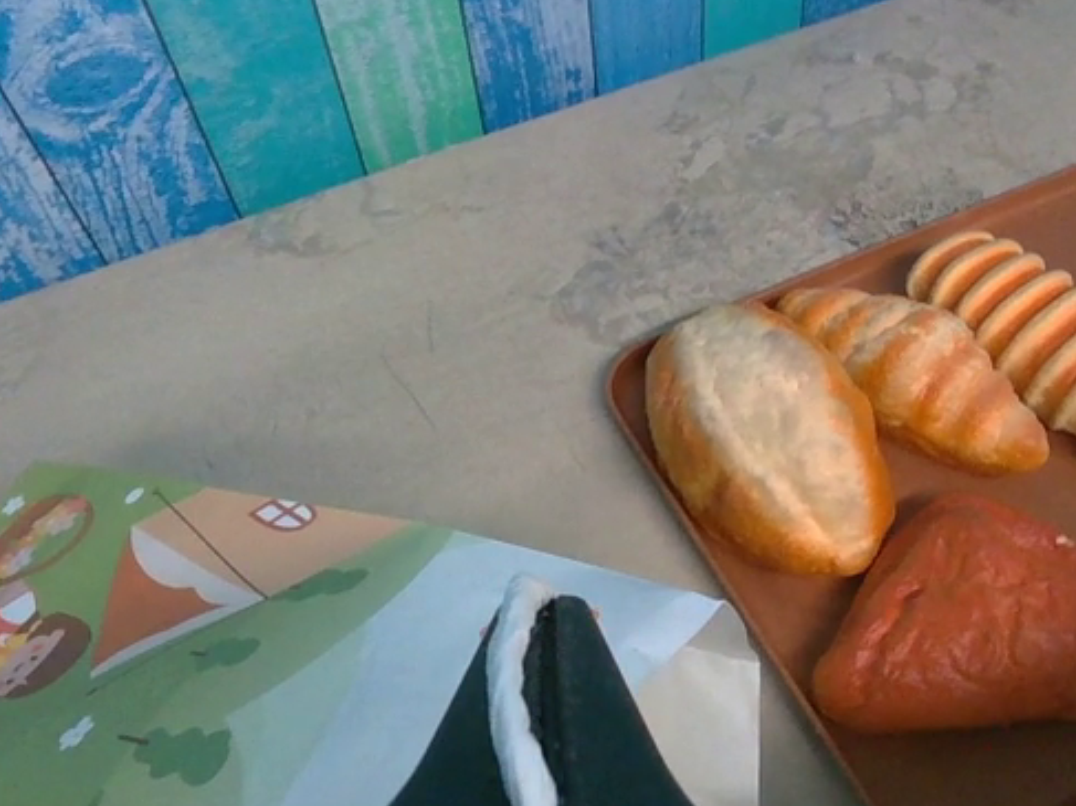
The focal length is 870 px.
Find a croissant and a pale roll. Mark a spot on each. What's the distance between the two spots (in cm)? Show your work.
Croissant: at (924, 378), depth: about 38.9 cm
Pale roll: at (765, 436), depth: about 35.9 cm
Difference in the image plane: about 8.3 cm
Depth difference = 38.9 - 35.9 = 3.0 cm
Total distance = sqrt(difference in the image plane^2 + depth difference^2) = sqrt(8.3^2 + 3.0^2) = 8.8 cm
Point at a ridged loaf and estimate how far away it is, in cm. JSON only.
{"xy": [1063, 347], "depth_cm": 39.2}
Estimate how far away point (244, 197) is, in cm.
60.4
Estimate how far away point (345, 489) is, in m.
0.433
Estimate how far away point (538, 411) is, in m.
0.453
